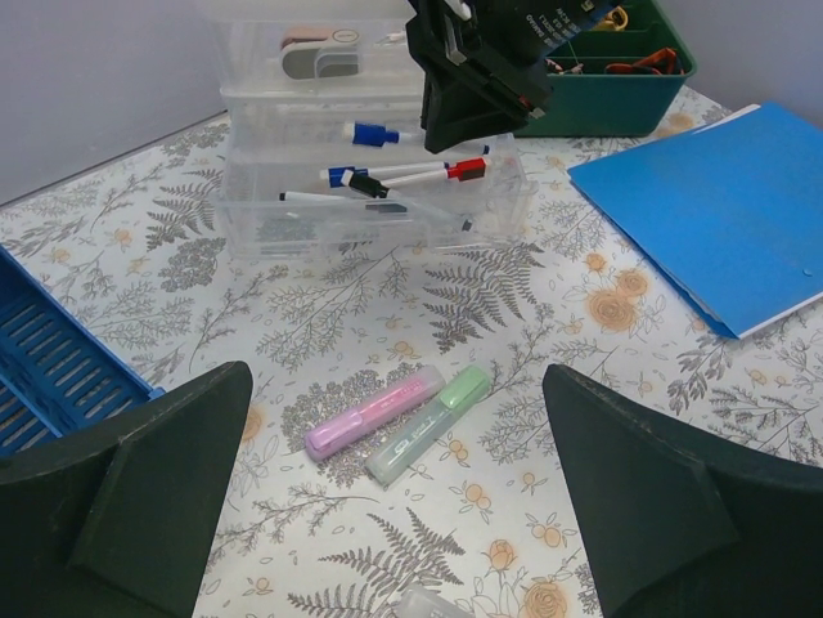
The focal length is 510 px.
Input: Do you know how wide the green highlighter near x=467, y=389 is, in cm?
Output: 2.3 cm.
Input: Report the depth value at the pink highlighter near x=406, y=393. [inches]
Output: 15.5 in.
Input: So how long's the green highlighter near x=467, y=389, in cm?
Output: 11.6 cm.
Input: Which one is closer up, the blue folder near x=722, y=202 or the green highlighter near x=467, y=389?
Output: The green highlighter.
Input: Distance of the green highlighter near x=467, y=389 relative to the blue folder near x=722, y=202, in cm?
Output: 35.9 cm.
